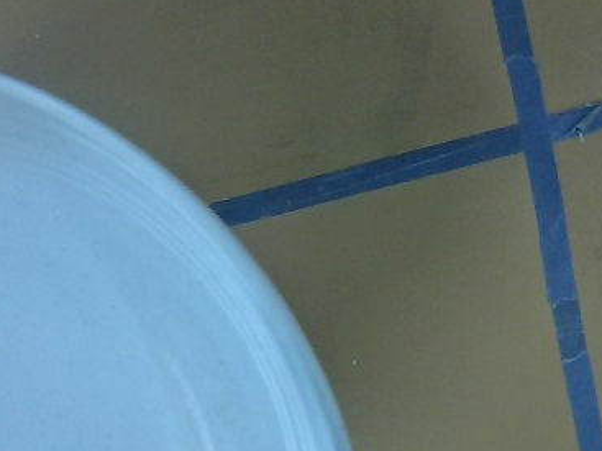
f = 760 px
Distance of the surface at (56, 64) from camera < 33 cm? yes
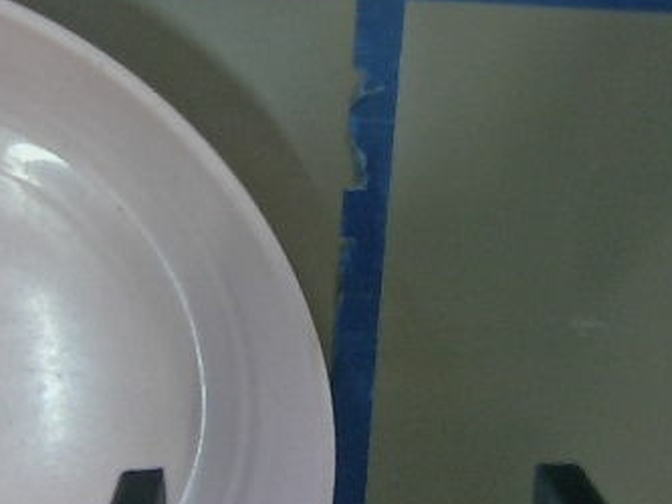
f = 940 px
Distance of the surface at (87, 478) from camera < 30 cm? yes
